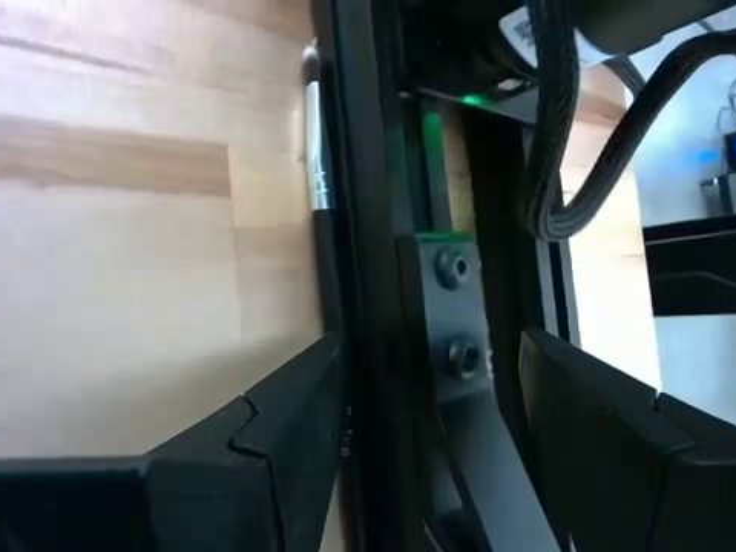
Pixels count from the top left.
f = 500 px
Give the 3D distance separating the point at column 477, row 488 and the point at column 535, row 384. In cm, please.
Answer: 2.7 cm
Quick one: depth of the point at column 675, row 177?
1) 279.4 cm 2) 549.9 cm
Answer: 1)
Of the point at column 535, row 384 and the point at column 296, row 131, which sits deeper in the scene?
1) the point at column 296, row 131 2) the point at column 535, row 384
Answer: 1)
Find the real distance, not the image one, between the point at column 517, row 505 and the point at column 91, row 267.
1) 10.1 cm 2) 18.8 cm 3) 35.0 cm 4) 5.4 cm
Answer: 1)
Depth estimate for the point at column 91, row 267, please.
1) 5.9 cm 2) 9.7 cm
Answer: 2)
Between the point at column 296, row 131 and the point at column 279, row 189, what's the distance in cm?
Answer: 1.6 cm
I'd like the distance from the camera to the point at column 477, row 488.
1) 10.5 cm 2) 5.6 cm
Answer: 1)
